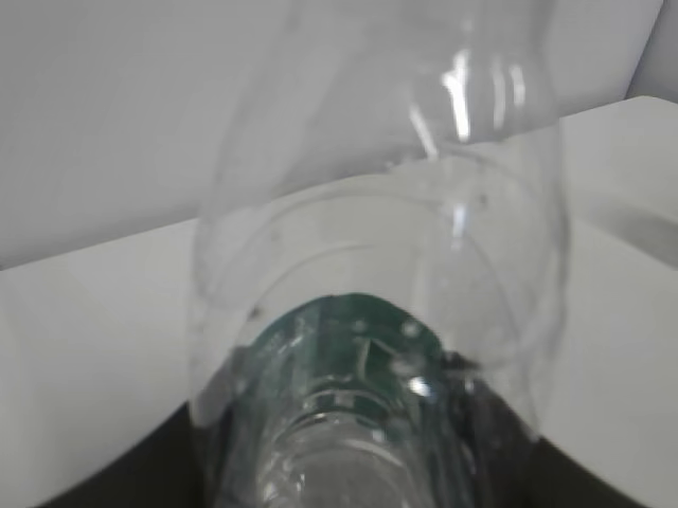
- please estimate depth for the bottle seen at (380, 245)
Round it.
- about 30 centimeters
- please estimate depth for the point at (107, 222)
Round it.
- about 26 centimeters
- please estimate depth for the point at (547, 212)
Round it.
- about 37 centimeters
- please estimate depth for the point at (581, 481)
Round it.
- about 7 centimeters
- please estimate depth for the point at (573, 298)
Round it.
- about 28 centimeters
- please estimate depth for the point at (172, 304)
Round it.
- about 23 centimeters
